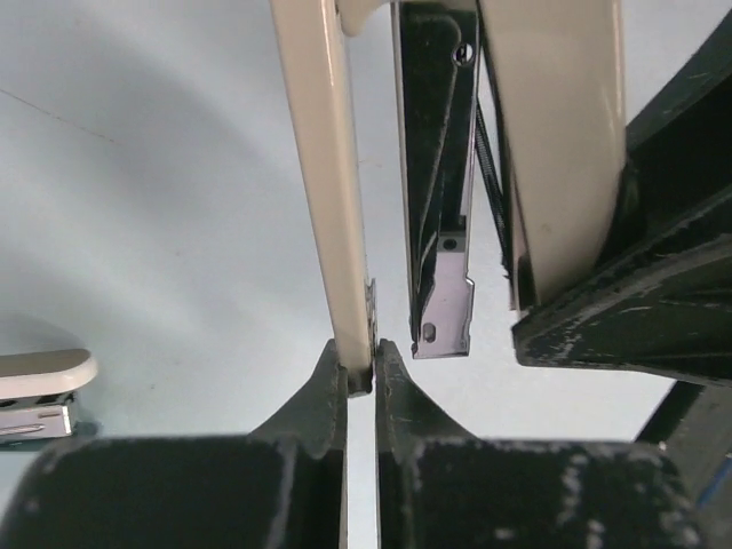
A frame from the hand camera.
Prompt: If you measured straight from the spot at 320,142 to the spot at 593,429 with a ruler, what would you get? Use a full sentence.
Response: The vector from the spot at 320,142 to the spot at 593,429 has a length of 29.0 cm.

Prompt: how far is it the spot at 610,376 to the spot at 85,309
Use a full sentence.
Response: The straight-line distance between the spot at 610,376 and the spot at 85,309 is 29.9 cm.

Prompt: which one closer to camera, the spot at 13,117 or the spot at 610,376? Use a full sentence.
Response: In the depth comparison of the spot at 13,117 and the spot at 610,376, the closer one is the spot at 13,117.

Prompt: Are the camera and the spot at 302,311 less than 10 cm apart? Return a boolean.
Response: False

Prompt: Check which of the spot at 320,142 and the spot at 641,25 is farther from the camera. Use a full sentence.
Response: From the camera's viewpoint, the farther of the spot at 320,142 and the spot at 641,25 is the spot at 641,25.

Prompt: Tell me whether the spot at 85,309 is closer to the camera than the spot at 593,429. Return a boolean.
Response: True

